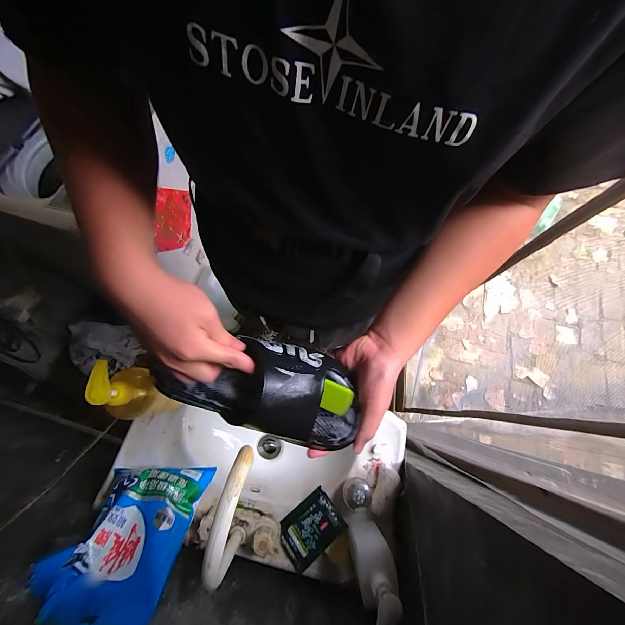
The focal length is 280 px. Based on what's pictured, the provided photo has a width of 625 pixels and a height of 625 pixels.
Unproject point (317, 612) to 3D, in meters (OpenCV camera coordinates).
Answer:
(0.009, 0.507, 0.473)

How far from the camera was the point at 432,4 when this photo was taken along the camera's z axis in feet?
0.442

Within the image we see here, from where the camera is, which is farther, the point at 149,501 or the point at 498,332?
the point at 498,332

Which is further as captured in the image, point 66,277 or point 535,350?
point 535,350

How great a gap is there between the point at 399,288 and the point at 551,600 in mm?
323

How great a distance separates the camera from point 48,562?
397 millimetres

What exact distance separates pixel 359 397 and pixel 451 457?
0.498m

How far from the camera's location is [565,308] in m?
1.498

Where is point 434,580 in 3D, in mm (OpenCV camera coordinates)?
(172, 377, 393)

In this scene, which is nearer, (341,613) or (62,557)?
(62,557)

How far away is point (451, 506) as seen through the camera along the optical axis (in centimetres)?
41.0

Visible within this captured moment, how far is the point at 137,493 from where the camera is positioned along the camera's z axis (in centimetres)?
49.6

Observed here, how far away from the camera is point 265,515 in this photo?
559 mm

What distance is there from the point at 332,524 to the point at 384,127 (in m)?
0.658

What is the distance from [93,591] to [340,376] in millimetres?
460

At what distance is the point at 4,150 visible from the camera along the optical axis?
672 millimetres

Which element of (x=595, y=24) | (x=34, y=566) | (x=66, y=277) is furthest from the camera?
(x=66, y=277)

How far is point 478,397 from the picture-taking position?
1.372m

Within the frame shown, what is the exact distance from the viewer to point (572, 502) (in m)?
0.397

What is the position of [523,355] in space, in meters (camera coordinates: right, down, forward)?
(1.102, 0.225, 1.465)

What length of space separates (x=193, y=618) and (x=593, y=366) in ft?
6.360

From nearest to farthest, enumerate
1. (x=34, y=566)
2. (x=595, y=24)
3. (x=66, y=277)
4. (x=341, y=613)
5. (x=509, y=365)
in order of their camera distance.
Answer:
(x=595, y=24)
(x=34, y=566)
(x=341, y=613)
(x=66, y=277)
(x=509, y=365)

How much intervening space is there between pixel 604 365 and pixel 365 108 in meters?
1.987
